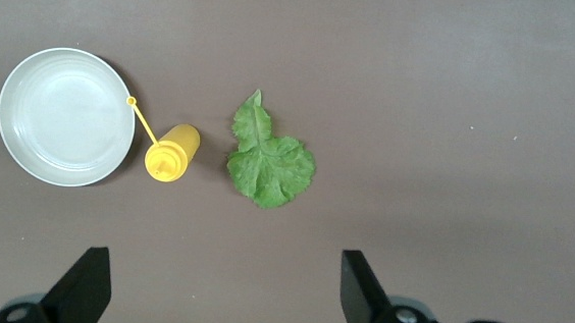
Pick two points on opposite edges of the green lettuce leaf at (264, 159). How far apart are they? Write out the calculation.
Physical size ~ 14.1 cm
Edge pixels: (233, 121), (294, 197)
Size in the image = sqrt((294 - 233)**2 + (197 - 121)**2) = 97 px
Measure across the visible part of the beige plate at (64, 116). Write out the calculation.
Physical size ~ 19.7 cm
Edge pixels: (66, 48), (66, 186)
Size in the image = 186 - 48 = 138 px
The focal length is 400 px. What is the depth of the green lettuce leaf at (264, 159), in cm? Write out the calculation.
Depth = focal length * physical size / size in the image = 400 * 14.1 / 97 = 58.1 cm
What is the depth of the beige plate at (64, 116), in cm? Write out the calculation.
Depth = focal length * physical size / size in the image = 400 * 19.7 / 138 = 57.1 cm
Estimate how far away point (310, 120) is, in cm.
56.4
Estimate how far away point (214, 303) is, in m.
0.597
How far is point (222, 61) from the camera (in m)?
0.559
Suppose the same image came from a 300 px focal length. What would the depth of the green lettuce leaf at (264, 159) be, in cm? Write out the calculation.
Depth = focal length * physical size / size in the image = 300 * 14.1 / 97 = 43.6 cm
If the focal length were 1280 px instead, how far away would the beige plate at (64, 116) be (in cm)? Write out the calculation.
Depth = focal length * physical size / size in the image = 1280 * 19.7 / 138 = 182.7 cm
